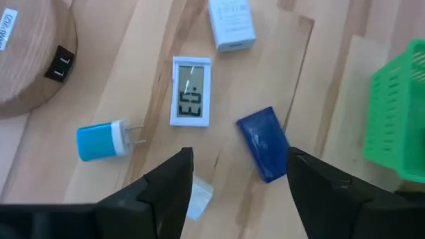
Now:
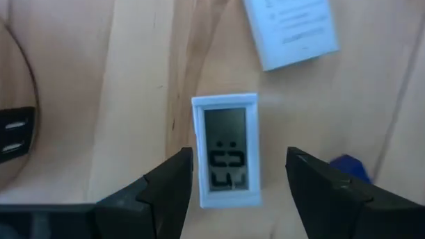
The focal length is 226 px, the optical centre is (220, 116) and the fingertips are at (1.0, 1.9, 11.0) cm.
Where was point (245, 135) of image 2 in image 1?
[202, 84]
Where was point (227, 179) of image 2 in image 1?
[189, 110]
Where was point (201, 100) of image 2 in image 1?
[178, 58]
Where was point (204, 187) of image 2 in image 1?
[174, 113]
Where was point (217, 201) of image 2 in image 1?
[181, 122]
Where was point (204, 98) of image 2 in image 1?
[180, 57]
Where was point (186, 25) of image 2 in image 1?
[175, 22]
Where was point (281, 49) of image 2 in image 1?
[225, 34]
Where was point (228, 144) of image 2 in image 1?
[192, 88]
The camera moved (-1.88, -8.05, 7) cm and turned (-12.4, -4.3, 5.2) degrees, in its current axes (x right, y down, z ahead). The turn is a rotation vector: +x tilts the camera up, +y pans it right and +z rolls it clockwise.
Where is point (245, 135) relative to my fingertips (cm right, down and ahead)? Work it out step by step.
Same point in image 1: (202, 84)
Lens distortion: small
With the camera's turn undone = (202, 84) rotated by (12.4, 4.3, -5.2) degrees = (213, 33)
Shift in y = 33 − 135 = -102 px
Pixels from centre = 33 − 116 = -83 px
Depth = (focal length × move down − pixels from centre × move ahead) ÷ shift = (226 × (-8.05) − (-83) × 7) ÷ (-102) = (-1819.3 − (-581)) ÷ (-102) = -1238.3 ÷ (-102) = 12.1 cm
Right of the camera = (x − centre x) × depth ÷ focal length = (245 − 220) × 12.1 ÷ 226 = 1.3 cm
Down from the camera = (y − centre y) × depth ÷ focal length = (135 − 116) × 12.1 ÷ 226 = 1.0 cm
Offset = (right, down, depth) − fingertips = (1.3, 1.0, 12.1) − (1.0, 1.9, 11.0) = (0.3, -0.9, 1.1) cm
Between the fingers? maybe
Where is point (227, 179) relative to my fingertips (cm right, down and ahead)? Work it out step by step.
Same point in image 1: (189, 110)
Lens distortion: small
With the camera's turn undone = (189, 110) rotated by (12.4, 4.3, -5.2) degrees = (203, 62)
Shift in y = 62 − 179 = -117 px
Pixels from centre = 62 − 116 = -54 px
Depth = (focal length × move down − pixels from centre × move ahead) ÷ shift = (226 × (-8.05) − (-54) × 7) ÷ (-117) = (-1819.3 − (-378)) ÷ (-117) = -1441.3 ÷ (-117) = 12.3 cm
Right of the camera = (x − centre x) × depth ÷ focal length = (227 − 220) × 12.3 ÷ 226 = 0.4 cm
Down from the camera = (y − centre y) × depth ÷ focal length = (179 − 116) × 12.3 ÷ 226 = 3.4 cm
Offset = (right, down, depth) − fingertips = (0.4, 3.4, 12.3) − (1.0, 1.9, 11.0) = (-0.6, 1.5, 1.3) cm
Between the fingers? no
